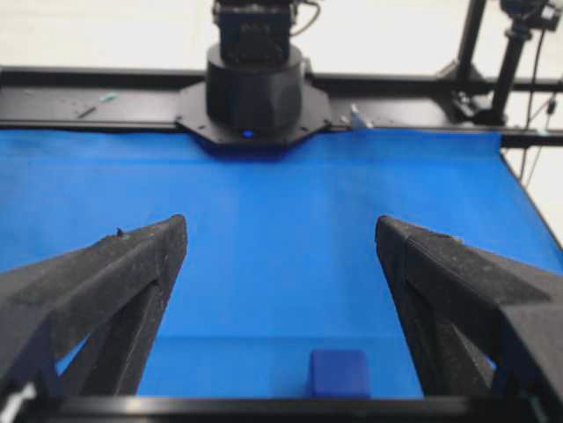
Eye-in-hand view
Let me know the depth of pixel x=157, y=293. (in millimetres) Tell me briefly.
Pixel x=157, y=293 has a depth from the camera of 144mm.
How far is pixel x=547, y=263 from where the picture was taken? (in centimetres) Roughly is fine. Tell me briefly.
Pixel x=547, y=263 appears at a camera distance of 55cm.
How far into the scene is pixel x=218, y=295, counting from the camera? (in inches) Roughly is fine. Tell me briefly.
Pixel x=218, y=295 has a depth from the camera of 20in.
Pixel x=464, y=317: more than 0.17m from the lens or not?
no
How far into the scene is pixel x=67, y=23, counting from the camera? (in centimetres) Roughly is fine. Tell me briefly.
Pixel x=67, y=23 is at a depth of 266cm.
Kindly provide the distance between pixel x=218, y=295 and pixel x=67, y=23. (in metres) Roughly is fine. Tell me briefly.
The straight-line distance between pixel x=218, y=295 and pixel x=67, y=23 is 2.53m.
